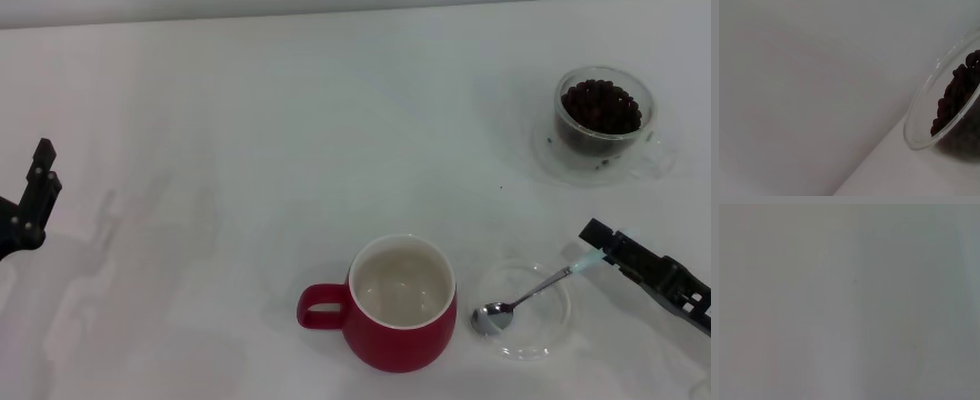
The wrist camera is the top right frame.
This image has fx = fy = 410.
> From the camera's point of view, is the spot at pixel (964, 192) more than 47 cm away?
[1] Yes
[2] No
2
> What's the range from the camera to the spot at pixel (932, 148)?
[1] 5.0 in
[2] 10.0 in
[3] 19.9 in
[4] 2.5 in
2
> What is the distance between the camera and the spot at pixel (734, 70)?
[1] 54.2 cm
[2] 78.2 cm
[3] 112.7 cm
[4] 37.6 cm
1
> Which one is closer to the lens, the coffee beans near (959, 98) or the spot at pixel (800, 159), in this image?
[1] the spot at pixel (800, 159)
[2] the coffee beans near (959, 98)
2
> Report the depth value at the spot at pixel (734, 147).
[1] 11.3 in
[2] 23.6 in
2
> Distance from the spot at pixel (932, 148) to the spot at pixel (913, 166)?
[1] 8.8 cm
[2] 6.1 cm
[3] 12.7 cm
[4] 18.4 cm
4
